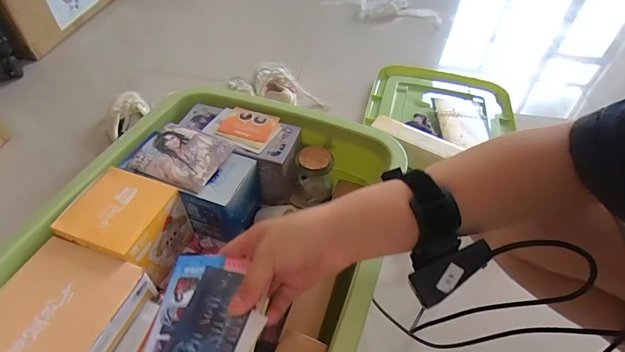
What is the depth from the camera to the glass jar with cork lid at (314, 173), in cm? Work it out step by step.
Edges: (313, 145), (305, 208)
Actual span parallel to the image plane ≈ 8.6 cm
Apparent span = √((313 − 305)² + (208 − 145)²) = 64 px
Focal length ≈ 360 px
Depth = focal length × actual span ÷ apparent span = 360 × 8.6 ÷ 64 = 48.4 cm
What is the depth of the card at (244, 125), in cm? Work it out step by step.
Edges: (225, 118), (272, 135)
Actual span parallel to the image plane ≈ 6.7 cm
Apparent span = √((272 − 225)² + (135 − 118)²) = 50 px
Depth = focal length × actual span ÷ apparent span = 360 × 6.7 ÷ 50 = 48.2 cm
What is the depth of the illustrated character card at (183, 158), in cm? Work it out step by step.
Edges: (120, 167), (233, 146)
Actual span parallel to the image plane ≈ 13.7 cm
Apparent span = √((233 − 120)² + (167 − 146)²) = 115 px
Depth = focal length × actual span ÷ apparent span = 360 × 13.7 ÷ 115 = 42.9 cm
